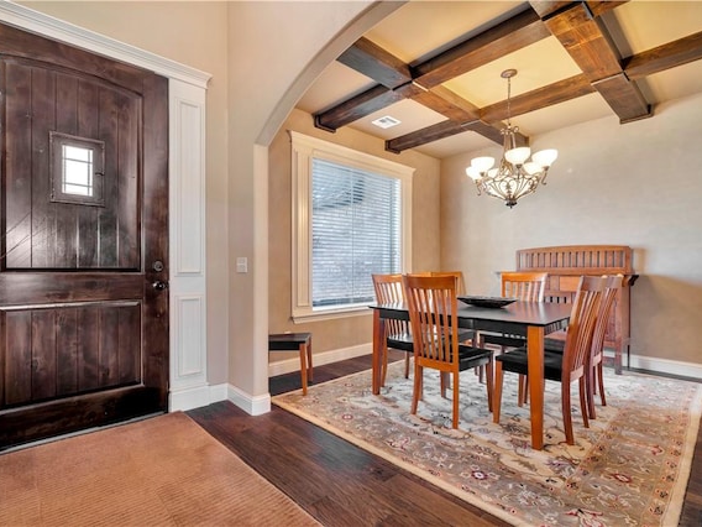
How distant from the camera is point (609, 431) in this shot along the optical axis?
7.85ft

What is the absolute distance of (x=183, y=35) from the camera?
8.98ft

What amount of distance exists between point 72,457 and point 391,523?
5.90 feet

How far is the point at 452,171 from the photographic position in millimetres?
5511

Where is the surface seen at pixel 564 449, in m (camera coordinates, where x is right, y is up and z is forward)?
(1.21, -1.06, 2.14)

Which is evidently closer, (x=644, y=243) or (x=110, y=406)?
(x=110, y=406)

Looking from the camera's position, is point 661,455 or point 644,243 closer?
point 661,455

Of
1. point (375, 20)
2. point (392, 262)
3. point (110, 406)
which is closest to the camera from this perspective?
point (375, 20)

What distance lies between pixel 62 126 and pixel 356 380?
290 centimetres

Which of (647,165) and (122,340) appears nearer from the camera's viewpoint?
(122,340)

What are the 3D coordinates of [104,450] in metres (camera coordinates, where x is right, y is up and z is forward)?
(-1.43, -1.08, 2.11)

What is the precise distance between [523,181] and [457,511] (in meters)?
2.69

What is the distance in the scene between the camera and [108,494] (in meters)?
1.71

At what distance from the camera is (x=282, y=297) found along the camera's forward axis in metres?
3.73

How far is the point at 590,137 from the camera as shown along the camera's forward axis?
4.31 m

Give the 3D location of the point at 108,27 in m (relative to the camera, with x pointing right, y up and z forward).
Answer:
(-1.61, 1.56, 2.41)

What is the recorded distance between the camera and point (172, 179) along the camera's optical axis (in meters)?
2.68

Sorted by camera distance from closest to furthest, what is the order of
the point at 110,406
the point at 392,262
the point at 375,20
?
the point at 375,20
the point at 110,406
the point at 392,262

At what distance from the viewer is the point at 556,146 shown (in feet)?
15.0

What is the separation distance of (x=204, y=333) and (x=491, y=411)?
7.24 ft

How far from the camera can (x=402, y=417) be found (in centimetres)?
259

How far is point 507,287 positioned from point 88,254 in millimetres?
3670

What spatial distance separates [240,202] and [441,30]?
1896 millimetres
